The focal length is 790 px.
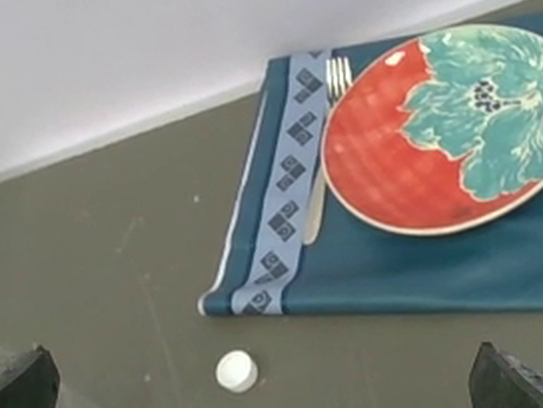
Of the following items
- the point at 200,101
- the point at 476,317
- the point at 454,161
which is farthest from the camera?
the point at 200,101

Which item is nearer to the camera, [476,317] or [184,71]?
[476,317]

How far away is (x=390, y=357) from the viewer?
58.4 centimetres

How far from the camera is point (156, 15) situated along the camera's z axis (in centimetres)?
79.6

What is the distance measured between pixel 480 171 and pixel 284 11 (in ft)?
0.917

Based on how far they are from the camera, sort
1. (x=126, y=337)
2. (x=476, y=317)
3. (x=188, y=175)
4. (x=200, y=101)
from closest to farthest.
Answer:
(x=476, y=317) < (x=126, y=337) < (x=188, y=175) < (x=200, y=101)

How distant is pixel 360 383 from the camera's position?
22.94 inches

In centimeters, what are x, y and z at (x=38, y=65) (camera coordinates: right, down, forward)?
(-24.6, -14.6, 84.1)

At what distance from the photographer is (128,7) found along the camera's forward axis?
0.787 metres

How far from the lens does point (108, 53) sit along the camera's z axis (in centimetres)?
83.0

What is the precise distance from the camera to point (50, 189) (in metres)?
0.884

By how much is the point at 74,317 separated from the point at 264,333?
21.2cm

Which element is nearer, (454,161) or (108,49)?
(454,161)

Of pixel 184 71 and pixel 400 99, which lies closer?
pixel 400 99

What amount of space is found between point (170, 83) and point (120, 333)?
293mm

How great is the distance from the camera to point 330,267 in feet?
2.128

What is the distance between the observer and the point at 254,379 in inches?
24.47

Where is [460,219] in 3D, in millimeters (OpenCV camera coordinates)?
(146, 12, 606)

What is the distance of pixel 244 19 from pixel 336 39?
0.097 meters

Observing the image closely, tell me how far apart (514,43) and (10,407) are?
63.5cm

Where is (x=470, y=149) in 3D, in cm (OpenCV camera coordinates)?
(16.4, -4.5, 64.9)

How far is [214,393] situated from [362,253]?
0.167m

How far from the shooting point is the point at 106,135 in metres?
0.897
